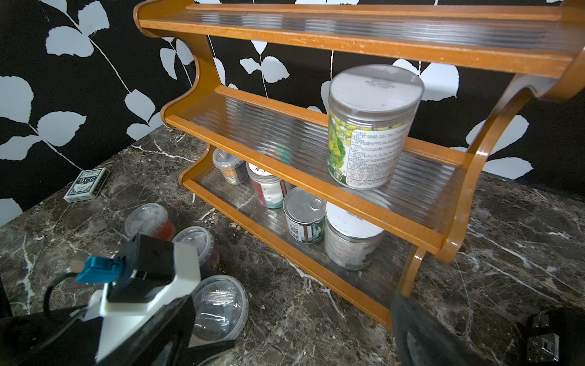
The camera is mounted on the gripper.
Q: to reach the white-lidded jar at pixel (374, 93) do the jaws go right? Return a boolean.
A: True
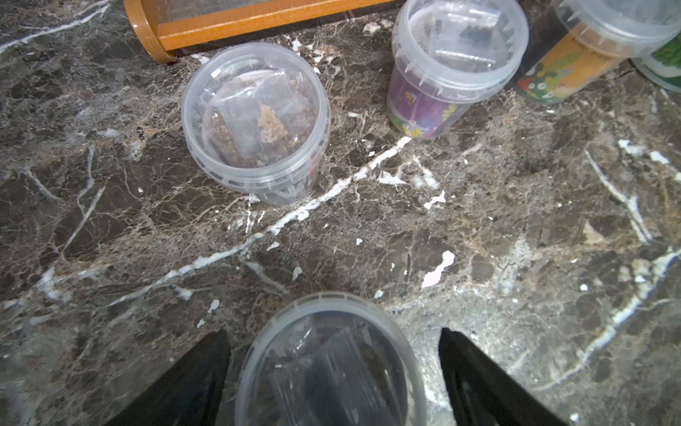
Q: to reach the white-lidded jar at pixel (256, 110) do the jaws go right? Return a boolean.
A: False
